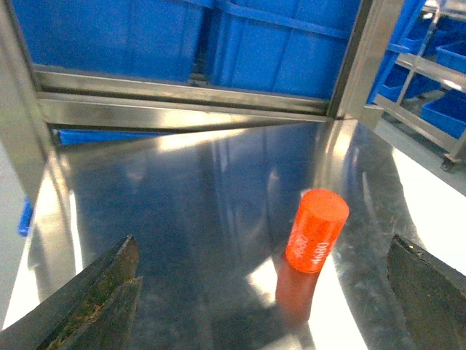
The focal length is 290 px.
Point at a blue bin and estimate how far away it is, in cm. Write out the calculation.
Pixel: (261, 50)
Edges: (268, 91), (283, 16)
Span in the image = √((283 - 268)² + (91 - 16)²) = 76 px
Physical span ≈ 15.2 cm
Distance = focal length × physical span / span in the image = 290 × 15.2 / 76 = 58.0 cm
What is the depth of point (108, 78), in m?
0.504
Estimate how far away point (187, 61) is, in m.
0.611
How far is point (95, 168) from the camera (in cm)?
44.5
